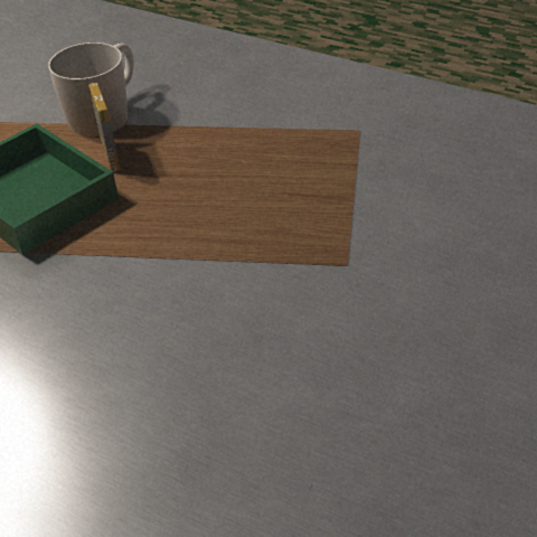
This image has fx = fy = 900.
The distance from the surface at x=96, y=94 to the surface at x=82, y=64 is 11 cm.
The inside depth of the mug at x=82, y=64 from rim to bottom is 7 cm.
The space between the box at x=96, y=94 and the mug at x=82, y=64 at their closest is 1 cm.
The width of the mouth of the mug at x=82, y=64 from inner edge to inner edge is 7 cm.
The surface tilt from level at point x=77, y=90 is 88°.
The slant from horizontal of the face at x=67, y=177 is 0°.
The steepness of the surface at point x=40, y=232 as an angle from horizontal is 90°.
